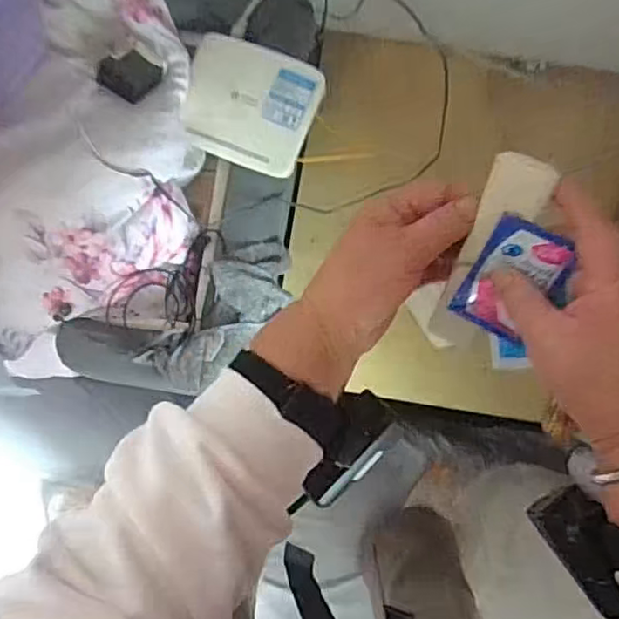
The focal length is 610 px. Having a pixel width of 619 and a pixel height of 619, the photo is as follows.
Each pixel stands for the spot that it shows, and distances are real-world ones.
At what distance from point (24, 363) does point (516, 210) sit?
0.711 meters

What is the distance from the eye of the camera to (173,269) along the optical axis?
0.611 m

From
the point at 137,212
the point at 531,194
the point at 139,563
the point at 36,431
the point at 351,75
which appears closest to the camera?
the point at 139,563

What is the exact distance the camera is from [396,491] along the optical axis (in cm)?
92.5

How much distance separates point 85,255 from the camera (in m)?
0.547

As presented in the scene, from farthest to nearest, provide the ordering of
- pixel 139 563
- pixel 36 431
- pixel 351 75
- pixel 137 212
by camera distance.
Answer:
pixel 36 431 → pixel 351 75 → pixel 137 212 → pixel 139 563

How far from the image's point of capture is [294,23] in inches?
24.47

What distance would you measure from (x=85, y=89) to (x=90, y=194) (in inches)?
3.82

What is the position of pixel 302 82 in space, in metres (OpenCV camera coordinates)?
(-0.007, -0.214, 0.573)

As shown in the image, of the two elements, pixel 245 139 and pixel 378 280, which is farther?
pixel 245 139

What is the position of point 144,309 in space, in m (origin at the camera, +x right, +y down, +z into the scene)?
(-0.170, 0.000, 0.623)

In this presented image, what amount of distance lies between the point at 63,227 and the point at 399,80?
0.421 m

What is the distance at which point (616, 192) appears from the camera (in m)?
0.710

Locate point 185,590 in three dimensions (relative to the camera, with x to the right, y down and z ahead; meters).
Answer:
(-0.054, 0.121, 0.262)

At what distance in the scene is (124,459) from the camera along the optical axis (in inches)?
11.20

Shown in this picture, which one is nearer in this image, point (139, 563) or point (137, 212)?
point (139, 563)

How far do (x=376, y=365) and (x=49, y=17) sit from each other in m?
0.505

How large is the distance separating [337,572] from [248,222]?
585 mm

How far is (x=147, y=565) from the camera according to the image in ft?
0.848

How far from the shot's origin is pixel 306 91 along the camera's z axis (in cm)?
57.2

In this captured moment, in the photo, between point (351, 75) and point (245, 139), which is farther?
point (351, 75)

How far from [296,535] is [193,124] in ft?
2.107

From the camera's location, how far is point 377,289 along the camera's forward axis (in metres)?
0.312
